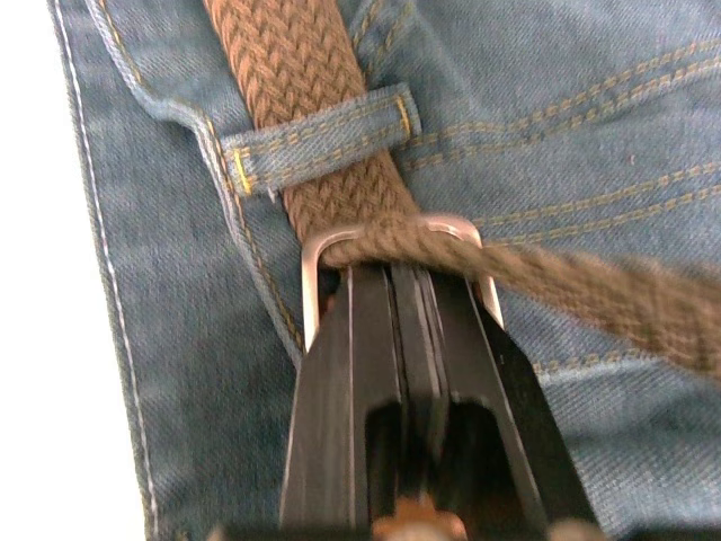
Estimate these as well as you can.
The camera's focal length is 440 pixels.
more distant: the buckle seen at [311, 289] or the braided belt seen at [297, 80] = The braided belt
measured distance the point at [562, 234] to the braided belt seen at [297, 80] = 7.4 centimeters
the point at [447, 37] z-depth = 12.1 centimeters
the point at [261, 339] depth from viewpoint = 9.7 centimeters
